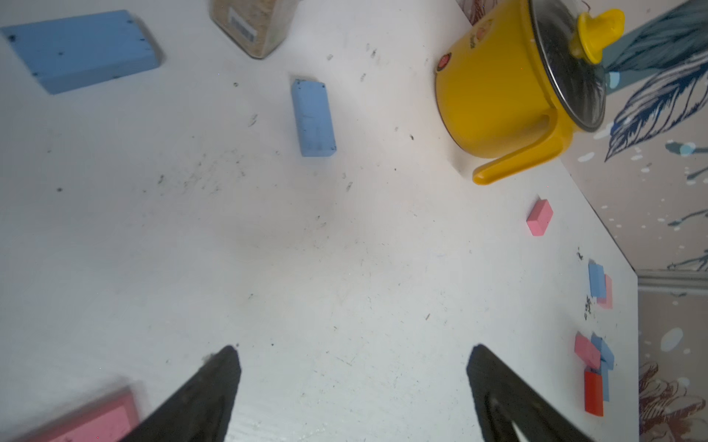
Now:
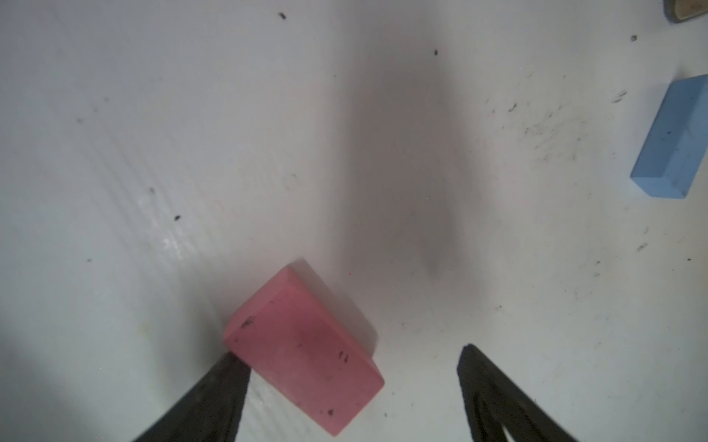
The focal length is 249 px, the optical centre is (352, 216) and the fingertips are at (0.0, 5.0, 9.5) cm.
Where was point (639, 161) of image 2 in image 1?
[301, 144]
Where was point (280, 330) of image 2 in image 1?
out of view
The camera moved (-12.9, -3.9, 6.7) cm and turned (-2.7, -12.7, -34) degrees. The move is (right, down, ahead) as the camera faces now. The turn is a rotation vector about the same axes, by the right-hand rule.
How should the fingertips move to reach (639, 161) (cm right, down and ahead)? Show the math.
In image 1: (301, 144)
Lens distortion: small
Corrected for the turn = (301, 144) rotated by (2.7, 12.7, 34) degrees = (406, 131)
Shift in x = 406 - 639 = -233 px
Pixels from centre = 406 - 352 = 54 px
Depth = (focal length · move right - pixels from centre · move ahead) / shift = (249 · (-12.9) - 54 · 6.7) / (-233) = (-3212.1 - 361.8) / (-233) = -3573.9 / (-233) = 15.3 cm
Right of the camera ≈ 17.7 cm
Down from the camera ≈ -3.2 cm
Offset = (right, down, depth) - fingertips = (17.7, -3.2, 15.3) - (0.0, 5.0, 9.5) = (17.7, -8.2, 5.8) cm
Would closing now pinch that exact spot? no
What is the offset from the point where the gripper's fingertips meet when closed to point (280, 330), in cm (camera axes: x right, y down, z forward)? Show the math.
In image 1: out of view, so can't triangulate
Depth by eye ≈ 8.4 cm
Right of the camera ≈ -2.4 cm
Down from the camera ≈ 3.6 cm
Offset = (right, down, depth) - fingertips = (-2.4, 3.6, 8.4) - (0.0, 5.0, 9.5) = (-2.4, -1.4, -1.1) cm
Would closing now pinch that exact spot? no
